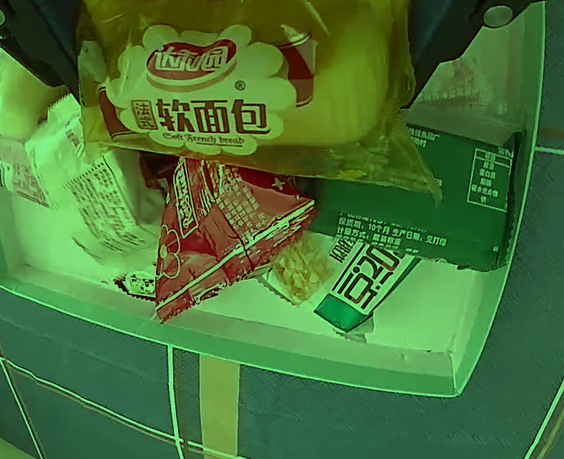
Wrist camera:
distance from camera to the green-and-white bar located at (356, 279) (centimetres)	17.0
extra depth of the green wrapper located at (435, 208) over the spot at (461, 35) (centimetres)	5.5
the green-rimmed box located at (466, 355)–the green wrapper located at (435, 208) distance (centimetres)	8.6
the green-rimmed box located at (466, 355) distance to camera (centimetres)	17.7
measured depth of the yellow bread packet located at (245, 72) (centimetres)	8.0
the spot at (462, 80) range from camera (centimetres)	13.1
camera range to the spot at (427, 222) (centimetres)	13.3
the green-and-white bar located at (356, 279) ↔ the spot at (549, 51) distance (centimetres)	12.8
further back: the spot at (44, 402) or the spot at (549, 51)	spot at (44, 402)
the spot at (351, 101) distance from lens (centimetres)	8.4
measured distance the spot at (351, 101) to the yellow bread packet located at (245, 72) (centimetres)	2.2
